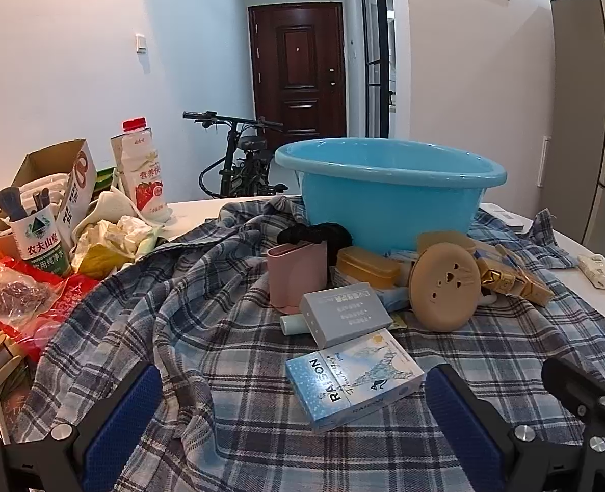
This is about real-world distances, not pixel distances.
Prompt: How much distance lies between point [323, 285] and point [168, 158], point to point?
Response: My estimate is 57.1 in.

Prompt: How much distance lies between point [84, 46] and point [371, 311], point to point?
Response: My estimate is 46.7 in.

Prompt: How much distance lies between point [456, 266] and point [287, 94], point to point?
Response: My estimate is 156.5 in.

Prompt: Depth estimate for point [456, 266], please.
Response: Estimated at 10.2 in.

